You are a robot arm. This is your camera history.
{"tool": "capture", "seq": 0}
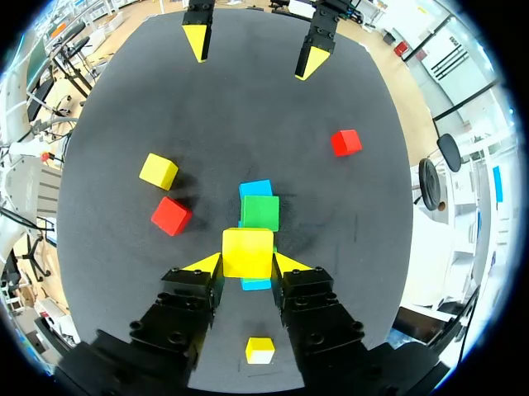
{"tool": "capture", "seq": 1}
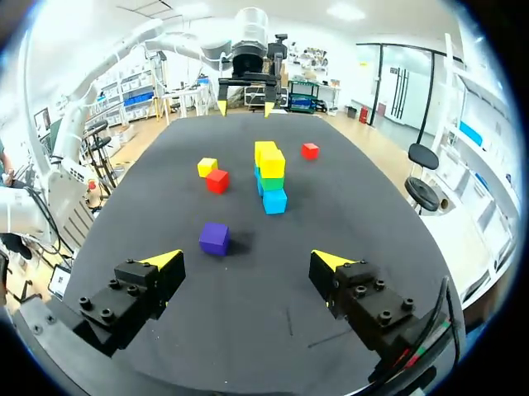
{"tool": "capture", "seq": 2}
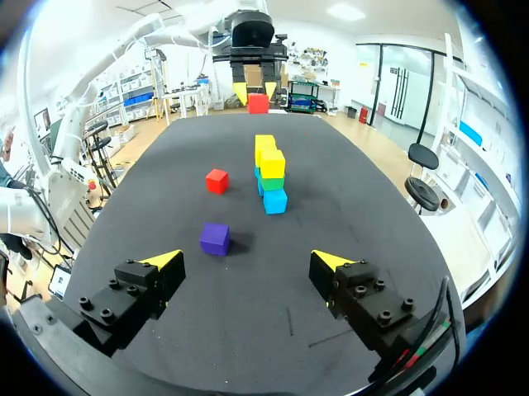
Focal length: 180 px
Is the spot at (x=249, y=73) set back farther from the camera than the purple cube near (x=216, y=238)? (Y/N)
Y.
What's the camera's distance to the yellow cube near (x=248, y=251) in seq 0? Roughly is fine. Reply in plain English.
93mm, roughly.
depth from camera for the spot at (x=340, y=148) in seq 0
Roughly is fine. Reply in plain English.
Approximately 215mm.
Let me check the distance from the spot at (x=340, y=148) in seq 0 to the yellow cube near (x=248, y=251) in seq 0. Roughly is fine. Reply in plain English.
Estimated: 198mm.
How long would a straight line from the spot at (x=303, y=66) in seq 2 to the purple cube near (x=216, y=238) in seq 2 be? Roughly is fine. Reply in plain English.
Somewhere around 4782mm.
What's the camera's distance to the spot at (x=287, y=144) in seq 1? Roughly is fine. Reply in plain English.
It's 476mm away.
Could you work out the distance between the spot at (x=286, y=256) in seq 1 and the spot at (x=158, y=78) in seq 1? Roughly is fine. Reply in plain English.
Around 4624mm.
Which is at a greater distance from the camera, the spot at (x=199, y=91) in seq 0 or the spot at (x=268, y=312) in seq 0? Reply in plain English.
The spot at (x=199, y=91) in seq 0, I'd say.
